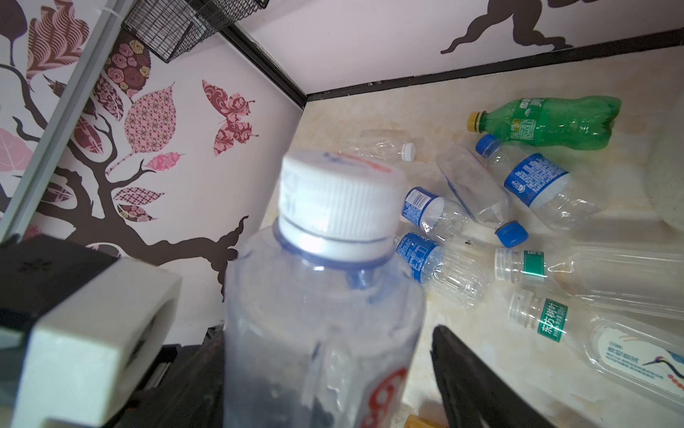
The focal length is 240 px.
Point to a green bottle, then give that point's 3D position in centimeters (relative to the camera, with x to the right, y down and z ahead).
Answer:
(548, 122), at (28.0, -9.7, 31.0)

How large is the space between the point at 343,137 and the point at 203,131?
364 mm

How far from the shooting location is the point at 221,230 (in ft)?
2.29

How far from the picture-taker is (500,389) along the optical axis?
0.06 meters

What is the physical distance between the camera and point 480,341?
326 mm

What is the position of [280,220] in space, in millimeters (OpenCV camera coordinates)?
(-16, 5, 74)

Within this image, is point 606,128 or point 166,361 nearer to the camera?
point 166,361

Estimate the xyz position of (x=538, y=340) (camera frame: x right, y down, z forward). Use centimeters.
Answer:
(25.3, 15.8, 29.4)

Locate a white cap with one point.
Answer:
(333, 200)

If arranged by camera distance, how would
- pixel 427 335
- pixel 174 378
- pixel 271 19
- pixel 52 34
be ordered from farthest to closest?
pixel 271 19
pixel 52 34
pixel 427 335
pixel 174 378

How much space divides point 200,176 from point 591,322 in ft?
2.44

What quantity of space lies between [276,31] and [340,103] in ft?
0.74

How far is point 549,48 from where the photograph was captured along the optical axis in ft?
1.30

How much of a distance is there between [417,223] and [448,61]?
13.35 inches

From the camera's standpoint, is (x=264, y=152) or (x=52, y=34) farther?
(x=264, y=152)

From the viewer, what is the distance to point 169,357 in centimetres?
13.7

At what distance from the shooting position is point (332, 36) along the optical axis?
547 mm

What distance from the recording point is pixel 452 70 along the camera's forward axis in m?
0.50

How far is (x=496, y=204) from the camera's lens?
1.061 ft
